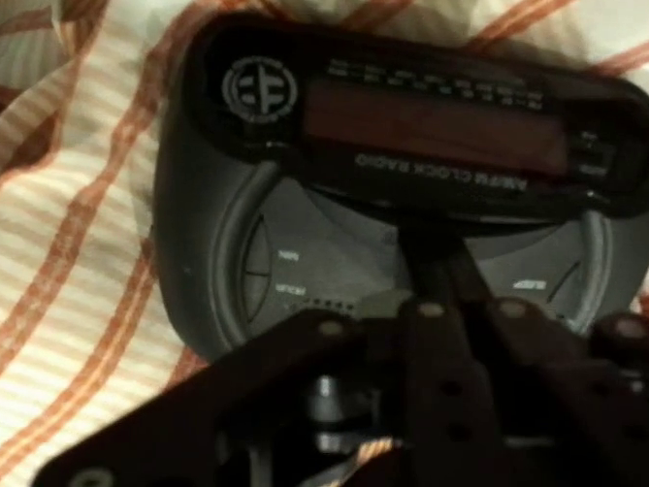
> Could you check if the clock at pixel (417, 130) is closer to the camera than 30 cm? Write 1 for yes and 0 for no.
1
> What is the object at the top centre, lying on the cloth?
An AM/FM clock radio
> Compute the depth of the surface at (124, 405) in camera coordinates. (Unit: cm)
22.4 cm
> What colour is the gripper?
The gripper is black.
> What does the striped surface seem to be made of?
Fabric
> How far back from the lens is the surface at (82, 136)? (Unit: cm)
18.4 cm
